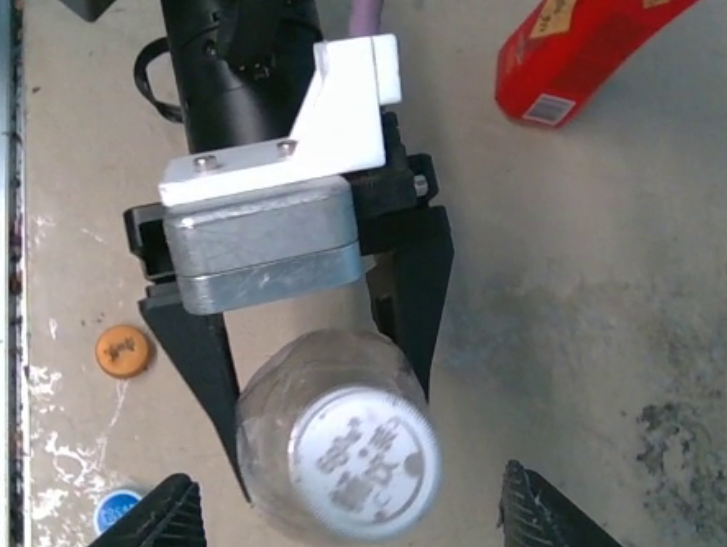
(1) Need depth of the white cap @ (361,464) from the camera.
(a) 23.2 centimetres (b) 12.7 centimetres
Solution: (b)
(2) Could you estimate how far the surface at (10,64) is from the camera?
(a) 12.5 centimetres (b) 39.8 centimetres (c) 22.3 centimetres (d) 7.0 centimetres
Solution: (b)
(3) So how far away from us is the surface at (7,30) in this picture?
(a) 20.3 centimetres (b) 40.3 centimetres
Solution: (b)
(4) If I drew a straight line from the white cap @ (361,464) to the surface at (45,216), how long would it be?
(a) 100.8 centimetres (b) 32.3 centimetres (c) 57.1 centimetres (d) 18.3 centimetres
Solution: (b)
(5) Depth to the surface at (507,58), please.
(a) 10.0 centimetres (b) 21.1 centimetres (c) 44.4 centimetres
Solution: (c)
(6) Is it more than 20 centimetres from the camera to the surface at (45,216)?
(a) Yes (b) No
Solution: (a)
